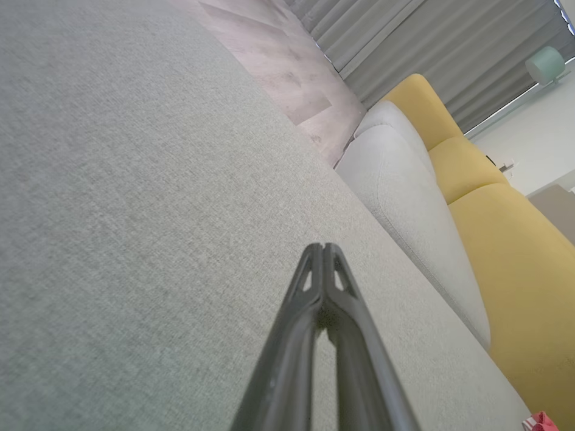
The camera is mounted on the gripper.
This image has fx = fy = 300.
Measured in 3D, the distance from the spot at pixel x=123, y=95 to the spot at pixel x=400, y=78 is 359 cm.
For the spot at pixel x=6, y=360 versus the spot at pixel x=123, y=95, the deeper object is the spot at pixel x=123, y=95.
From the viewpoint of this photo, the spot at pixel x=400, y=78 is 320 cm away.
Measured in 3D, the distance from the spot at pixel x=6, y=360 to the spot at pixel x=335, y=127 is 205 cm.
